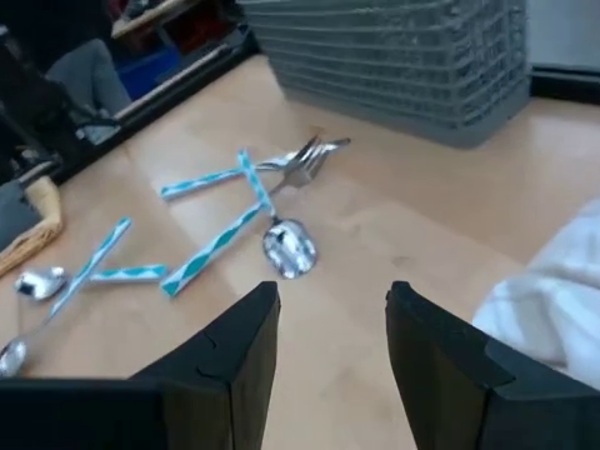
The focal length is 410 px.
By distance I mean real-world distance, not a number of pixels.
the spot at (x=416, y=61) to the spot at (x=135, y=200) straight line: 371 mm
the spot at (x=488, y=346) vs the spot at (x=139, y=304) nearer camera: the spot at (x=488, y=346)
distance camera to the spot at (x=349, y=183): 362 mm
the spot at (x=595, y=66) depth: 327 mm
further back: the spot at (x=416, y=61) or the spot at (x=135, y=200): the spot at (x=135, y=200)
